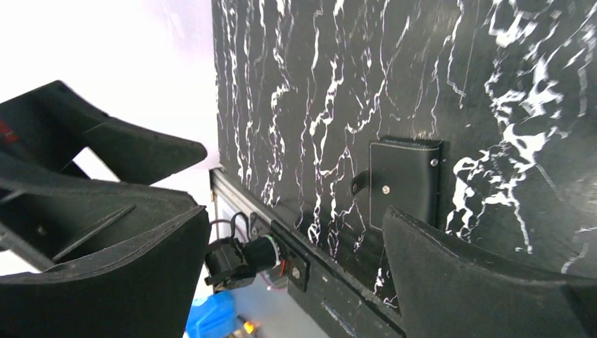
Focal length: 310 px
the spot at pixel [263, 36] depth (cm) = 49
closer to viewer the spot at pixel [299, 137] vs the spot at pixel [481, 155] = spot at pixel [481, 155]
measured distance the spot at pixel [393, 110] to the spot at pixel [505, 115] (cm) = 11
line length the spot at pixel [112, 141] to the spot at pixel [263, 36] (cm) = 33
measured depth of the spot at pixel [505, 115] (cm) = 24
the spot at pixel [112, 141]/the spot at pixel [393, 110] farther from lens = spot at pixel [393, 110]
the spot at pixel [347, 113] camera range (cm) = 38
